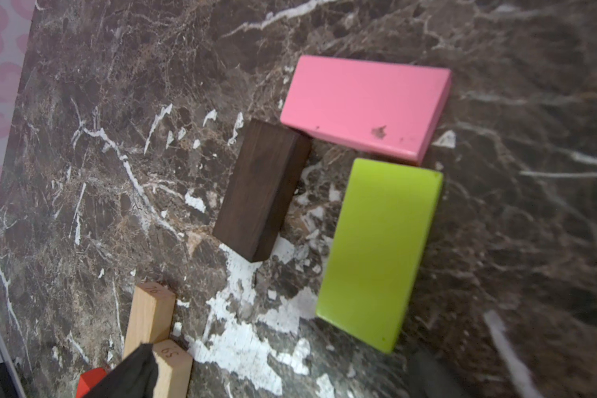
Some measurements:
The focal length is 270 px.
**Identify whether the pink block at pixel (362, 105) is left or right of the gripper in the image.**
Right.

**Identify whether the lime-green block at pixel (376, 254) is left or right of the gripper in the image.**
Right.

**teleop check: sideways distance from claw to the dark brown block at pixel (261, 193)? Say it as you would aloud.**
Left: one centimetre.

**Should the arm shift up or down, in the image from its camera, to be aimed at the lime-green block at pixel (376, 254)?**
Up.

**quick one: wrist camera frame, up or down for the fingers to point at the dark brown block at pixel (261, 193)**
Up.

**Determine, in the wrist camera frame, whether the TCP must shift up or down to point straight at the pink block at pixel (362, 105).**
Up.

